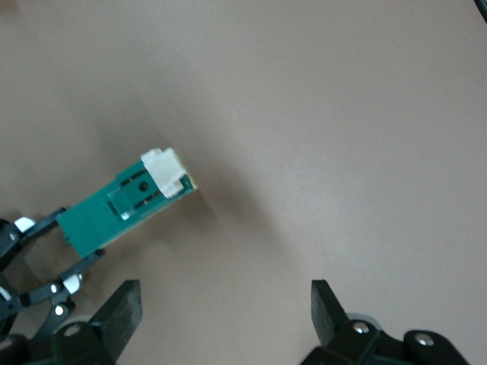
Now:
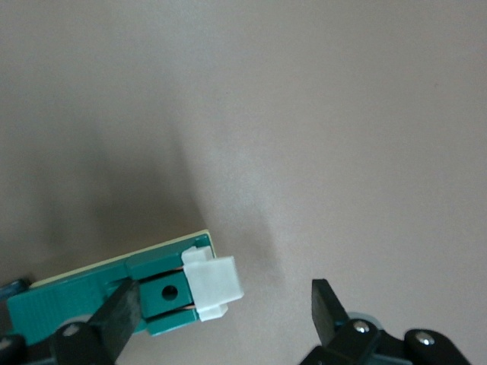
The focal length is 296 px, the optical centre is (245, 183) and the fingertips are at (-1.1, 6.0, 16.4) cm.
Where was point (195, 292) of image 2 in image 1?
[156, 180]
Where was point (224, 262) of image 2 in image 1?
[167, 154]
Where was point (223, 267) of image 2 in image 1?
[166, 157]
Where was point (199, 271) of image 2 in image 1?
[154, 164]
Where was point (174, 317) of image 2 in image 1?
[150, 201]
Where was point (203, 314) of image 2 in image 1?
[165, 192]
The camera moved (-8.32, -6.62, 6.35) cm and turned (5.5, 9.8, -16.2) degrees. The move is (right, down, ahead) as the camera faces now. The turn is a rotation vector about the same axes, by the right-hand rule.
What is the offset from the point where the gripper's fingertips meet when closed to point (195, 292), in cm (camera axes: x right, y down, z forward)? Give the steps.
Match in image 1: (156, 180)
Lens distortion: small
Corrected for the turn = (156, 180) rotated by (-5.5, -9.8, 16.2) degrees = (99, 175)
Shift in y = 175 − 292 = -117 px
Pixels from centre = 175 − 183 = -8 px
Depth = (focal length × move down − pixels from centre × move ahead) ÷ shift = (296 × (-6.62) − (-8) × 6.35) ÷ (-117) = (-1959.52 − (-50.8)) ÷ (-117) = -1908.72 ÷ (-117) = 16.3 cm
Right of the camera = (x − centre x) × depth ÷ focal length = (195 − 245) × 16.3 ÷ 296 = -2.8 cm
Down from the camera = (y − centre y) × depth ÷ focal length = (292 − 183) × 16.3 ÷ 296 = 6.0 cm
From the fingertips = (right, down, depth) − fingertips = (-2.8, 6.0, 16.3) − (-1.1, 6.0, 16.4) = (-1.7, 0.0, -0.1) cm
Is that point where the fingertips would close? yes
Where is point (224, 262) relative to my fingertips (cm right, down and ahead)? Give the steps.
Match in image 1: (167, 154)
Lens distortion: small
Corrected for the turn = (167, 154) rotated by (-5.5, -9.8, 16.2) degrees = (119, 152)
Shift in y = 152 − 262 = -110 px
Pixels from centre = 152 − 183 = -31 px
Depth = (focal length × move down − pixels from centre × move ahead) ÷ shift = (296 × (-6.62) − (-31) × 6.35) ÷ (-110) = (-1959.52 − (-196.85)) ÷ (-110) = -1762.67 ÷ (-110) = 16.0 cm
Right of the camera = (x − centre x) × depth ÷ focal length = (224 − 245) × 16.0 ÷ 296 = -1.1 cm
Down from the camera = (y − centre y) × depth ÷ focal length = (262 − 183) × 16.0 ÷ 296 = 4.3 cm
From the fingertips = (right, down, depth) − fingertips = (-1.1, 4.3, 16.0) − (-1.1, 6.0, 16.4) = (0.0, -1.7, -0.4) cm
Is that point where the fingertips would close? maybe
